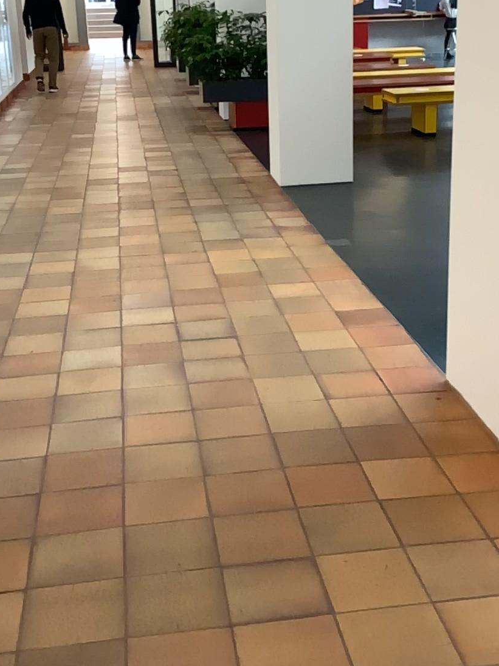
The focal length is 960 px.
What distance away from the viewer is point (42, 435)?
3.44m

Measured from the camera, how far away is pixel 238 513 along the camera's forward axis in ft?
9.54

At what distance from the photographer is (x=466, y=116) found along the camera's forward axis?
3.23 metres

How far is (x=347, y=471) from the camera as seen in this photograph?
3.12 m

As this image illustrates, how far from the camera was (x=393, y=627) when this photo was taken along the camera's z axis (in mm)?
2383

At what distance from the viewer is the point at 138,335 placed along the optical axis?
4359mm

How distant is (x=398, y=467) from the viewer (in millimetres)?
3142

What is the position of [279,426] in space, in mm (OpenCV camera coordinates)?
(106, 327, 3447)

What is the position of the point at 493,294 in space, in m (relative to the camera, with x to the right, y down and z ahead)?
(0.83, -0.13, 3.26)

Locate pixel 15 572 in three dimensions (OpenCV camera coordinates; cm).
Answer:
(-63, 64, 266)

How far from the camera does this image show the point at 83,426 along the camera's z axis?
349 centimetres

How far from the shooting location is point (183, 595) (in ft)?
8.34
